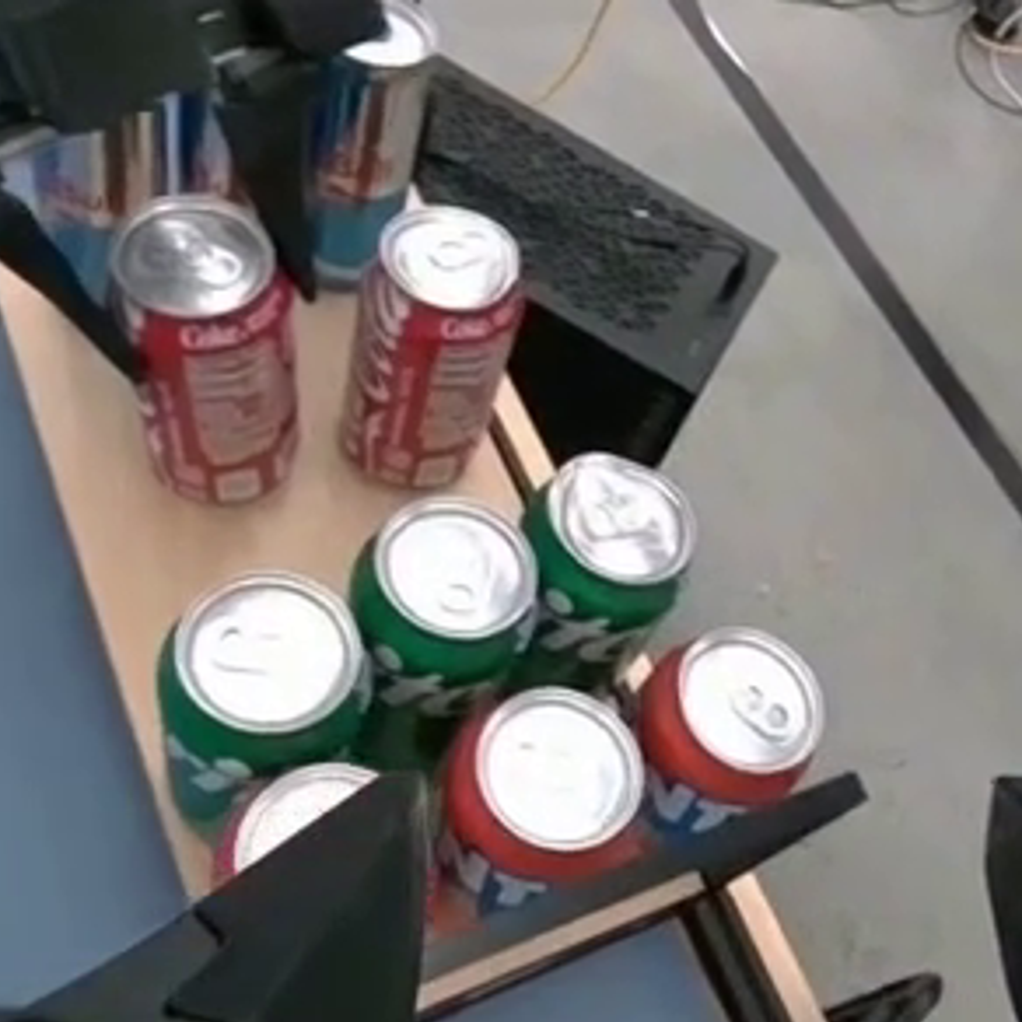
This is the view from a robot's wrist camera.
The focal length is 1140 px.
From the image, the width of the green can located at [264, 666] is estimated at 2.5 inches.
